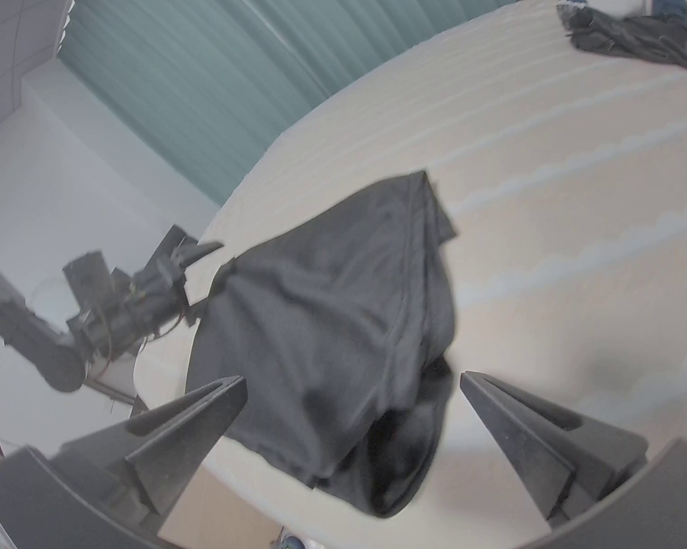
How far does the spot at pixel [472, 315] lie from the point of view of this shot? 121 mm
How far does the camera sit from the spot at pixel [185, 234]? 1984 mm
How much more depth does the spot at pixel [523, 236] have than the spot at pixel [418, 464]? 36 mm
Could you check if the spot at pixel [298, 373] is closer to the camera than 230 mm? (yes/no) Yes
Compute the depth of the spot at pixel [280, 249] in camera coordinates. 256 mm
